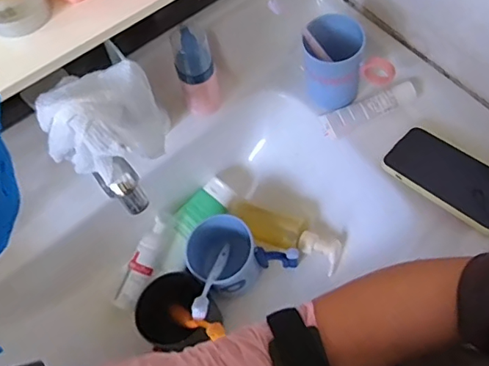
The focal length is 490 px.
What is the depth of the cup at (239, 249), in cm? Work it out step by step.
Edges: (228, 214), (228, 295)
Physical span: about 10.8 cm
Span in the image = 295 - 214 = 81 px
Distance from the camera = focal length * physical span / span in the image = 490 * 10.8 / 81 = 65.3 cm
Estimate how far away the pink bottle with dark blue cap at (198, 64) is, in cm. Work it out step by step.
Edges: (185, 24), (207, 114)
Physical span: about 11.8 cm
Span in the image = sqrt((207 - 185)^2 + (114 - 24)^2) = 93 px
Distance from the camera = focal length * physical span / span in the image = 490 * 11.8 / 93 = 62.2 cm
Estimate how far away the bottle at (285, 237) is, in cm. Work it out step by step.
Edges: (228, 209), (341, 258)
Physical span: about 16.9 cm
Span in the image = sqrt((341 - 228)^2 + (258 - 209)^2) = 123 px
Distance from the camera = focal length * physical span / span in the image = 490 * 16.9 / 123 = 67.3 cm
